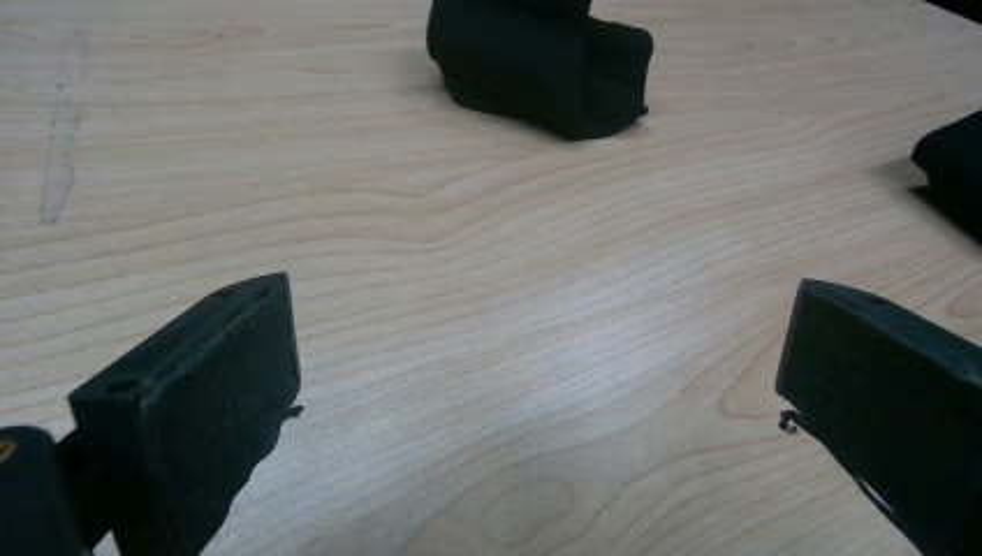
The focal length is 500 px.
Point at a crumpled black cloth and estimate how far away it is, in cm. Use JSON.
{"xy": [538, 63], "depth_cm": 22.3}
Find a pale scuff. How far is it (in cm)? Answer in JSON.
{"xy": [61, 128], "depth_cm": 19.7}
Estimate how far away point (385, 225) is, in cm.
18.3
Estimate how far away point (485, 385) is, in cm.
14.3
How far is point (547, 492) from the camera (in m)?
0.125
